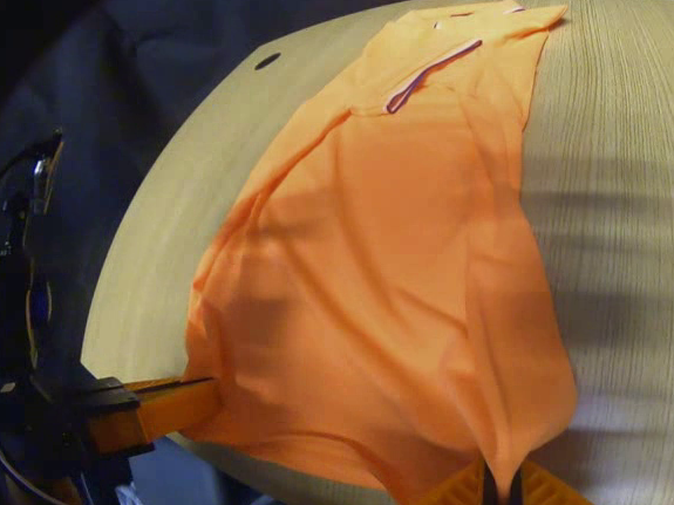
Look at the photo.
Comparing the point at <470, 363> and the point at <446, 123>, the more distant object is the point at <446, 123>.
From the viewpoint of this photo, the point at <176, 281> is 37.8 cm away.
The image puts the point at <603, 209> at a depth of 18.5 cm.
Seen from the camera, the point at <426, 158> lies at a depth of 26.5 cm.
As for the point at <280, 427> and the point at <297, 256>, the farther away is the point at <297, 256>.
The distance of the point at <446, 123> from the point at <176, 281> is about 30.8 cm.
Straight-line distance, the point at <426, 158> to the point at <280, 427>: 23.6 cm.
